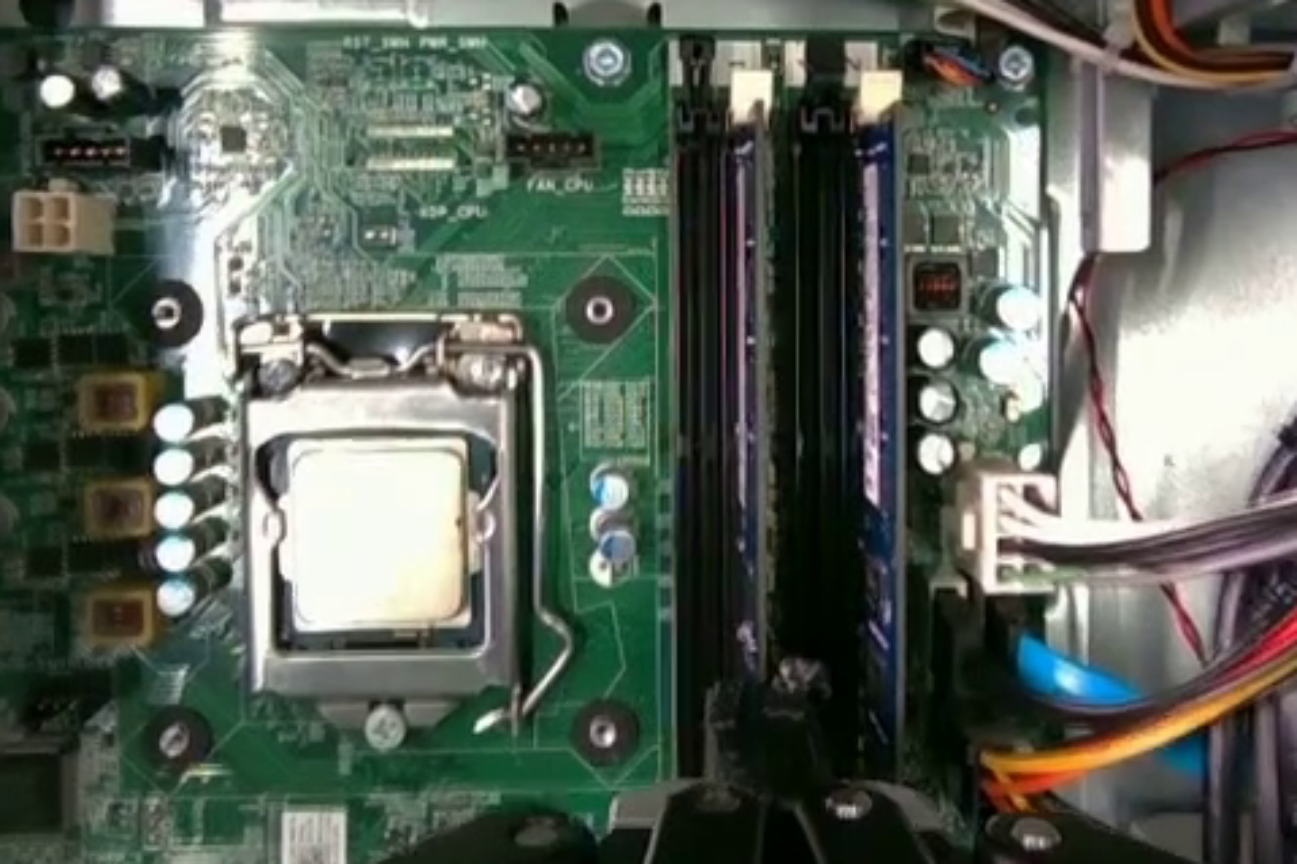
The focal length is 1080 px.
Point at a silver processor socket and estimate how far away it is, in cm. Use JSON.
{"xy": [377, 534], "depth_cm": 18.3}
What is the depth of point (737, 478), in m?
0.187
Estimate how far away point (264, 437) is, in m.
0.182
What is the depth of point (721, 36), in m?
0.190
